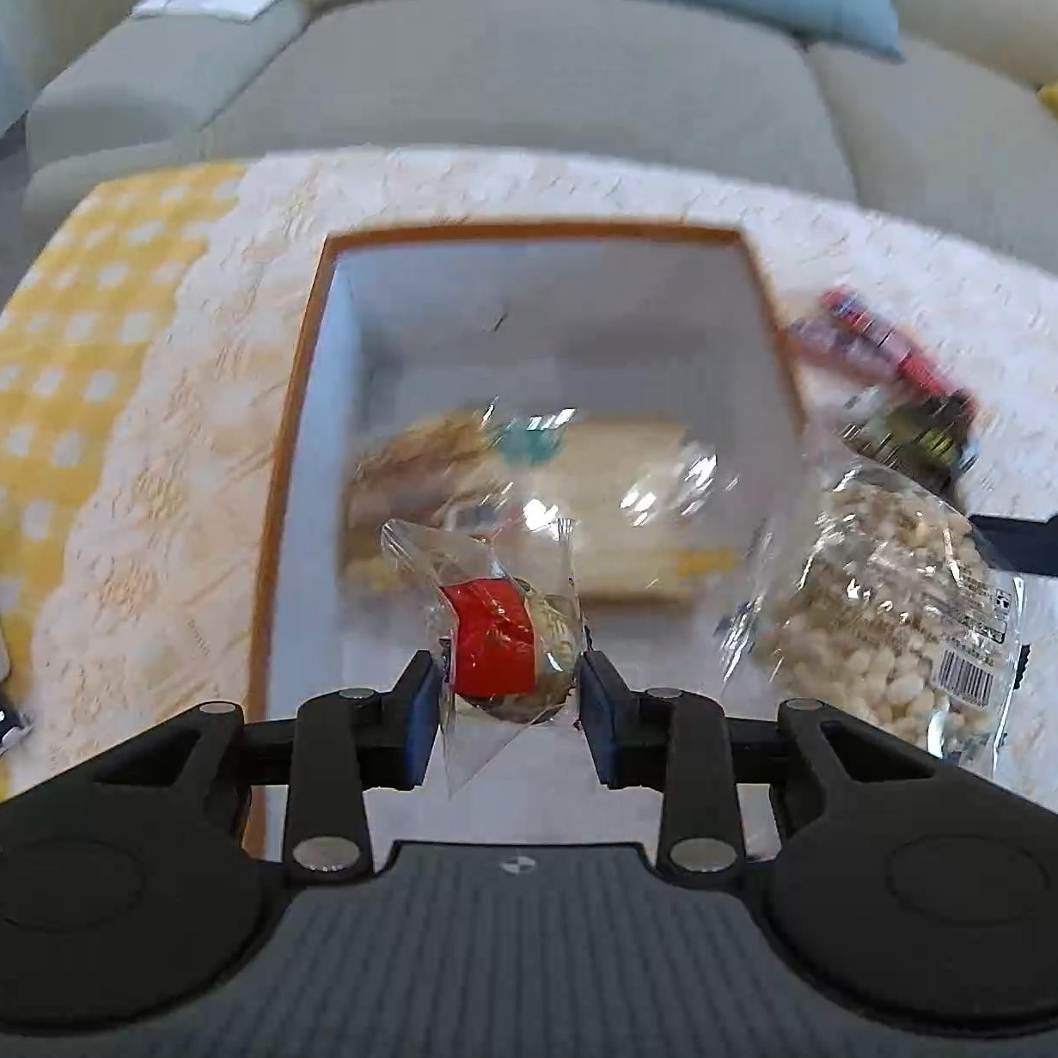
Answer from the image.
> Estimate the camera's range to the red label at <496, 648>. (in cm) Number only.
13.0
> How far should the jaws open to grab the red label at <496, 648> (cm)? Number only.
1.7
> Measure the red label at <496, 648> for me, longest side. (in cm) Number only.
2.5
